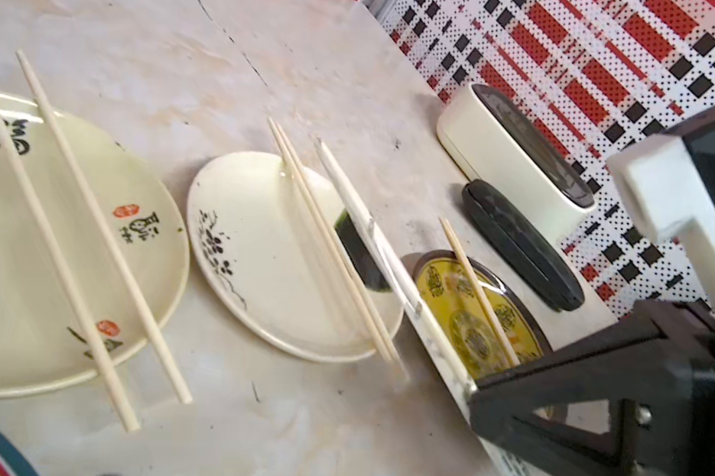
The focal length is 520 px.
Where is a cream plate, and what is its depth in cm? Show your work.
Pixel: (268, 270)
Edges: (213, 160), (317, 361)
Size in pixels = √((317 - 213)² + (361 - 160)²) = 226 px
Physical size ≈ 13.4 cm
Distance from the camera = focal length × physical size / size in pixels = 520 × 13.4 / 226 = 30.8 cm
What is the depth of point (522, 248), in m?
0.51
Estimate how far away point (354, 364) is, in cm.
30.3
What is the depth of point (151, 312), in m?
0.22
